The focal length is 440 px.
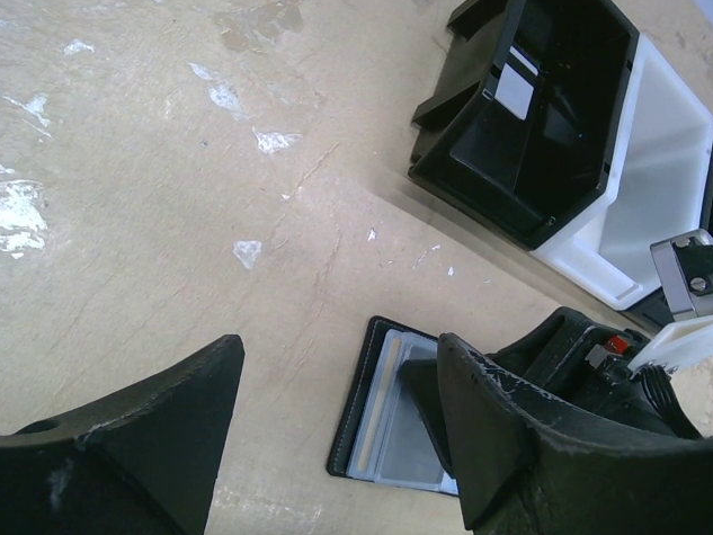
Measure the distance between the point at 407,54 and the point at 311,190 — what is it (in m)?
0.133

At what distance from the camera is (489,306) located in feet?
1.123

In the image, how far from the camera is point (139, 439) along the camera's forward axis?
77mm

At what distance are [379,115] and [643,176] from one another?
0.271 meters

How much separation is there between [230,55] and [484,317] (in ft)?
0.829

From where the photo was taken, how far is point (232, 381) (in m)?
0.135

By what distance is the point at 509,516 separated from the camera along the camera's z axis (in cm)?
7.9

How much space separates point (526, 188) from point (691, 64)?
14.44 inches

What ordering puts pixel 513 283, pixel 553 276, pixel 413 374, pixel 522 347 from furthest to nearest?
pixel 553 276, pixel 513 283, pixel 413 374, pixel 522 347

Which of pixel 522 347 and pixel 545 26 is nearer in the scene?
pixel 522 347

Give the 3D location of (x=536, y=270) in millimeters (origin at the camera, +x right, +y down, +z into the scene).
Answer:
(154, 3, 370)

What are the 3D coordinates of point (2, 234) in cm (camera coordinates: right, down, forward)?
(-16.5, -1.5, 20.4)

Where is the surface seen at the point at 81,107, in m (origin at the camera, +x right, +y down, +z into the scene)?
(-0.139, -0.081, 0.222)

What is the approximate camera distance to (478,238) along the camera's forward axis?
1.120ft

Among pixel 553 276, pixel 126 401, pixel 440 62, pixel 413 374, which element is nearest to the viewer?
pixel 126 401

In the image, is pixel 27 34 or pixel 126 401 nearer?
pixel 126 401

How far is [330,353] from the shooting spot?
10.93 inches

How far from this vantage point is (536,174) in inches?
13.60

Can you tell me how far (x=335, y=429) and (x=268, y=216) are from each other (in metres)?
0.139

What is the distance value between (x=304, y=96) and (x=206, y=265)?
0.407 ft

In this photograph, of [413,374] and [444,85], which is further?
[444,85]

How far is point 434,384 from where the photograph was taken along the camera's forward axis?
0.255 meters

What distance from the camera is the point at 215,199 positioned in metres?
0.250
